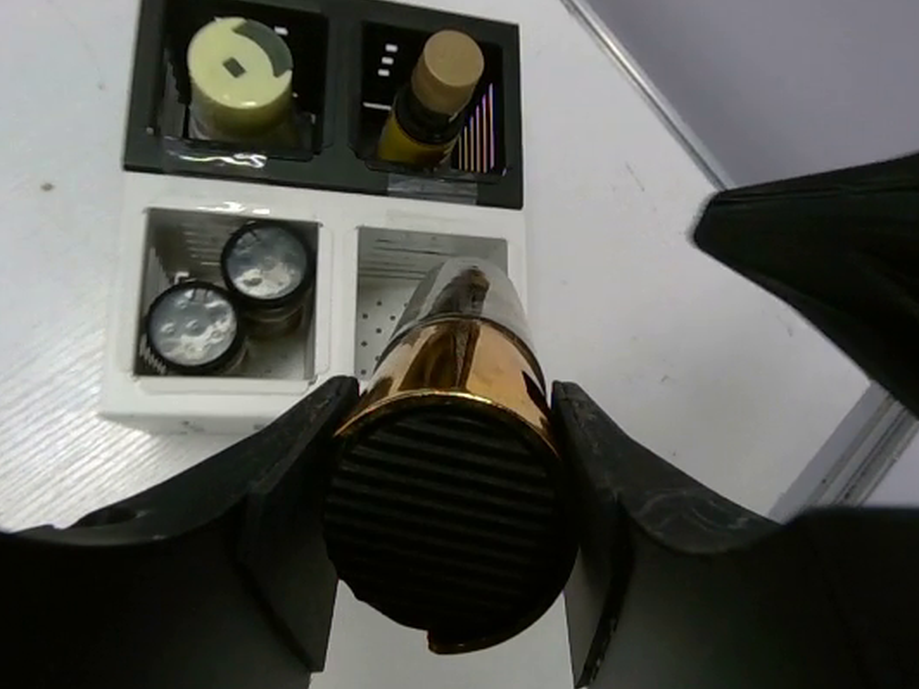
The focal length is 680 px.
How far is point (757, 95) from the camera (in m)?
0.531
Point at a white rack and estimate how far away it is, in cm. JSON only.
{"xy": [375, 242], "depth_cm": 34.5}
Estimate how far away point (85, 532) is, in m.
0.063
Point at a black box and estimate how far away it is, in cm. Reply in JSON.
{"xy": [341, 35], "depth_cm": 33.8}
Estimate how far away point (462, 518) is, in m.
0.103
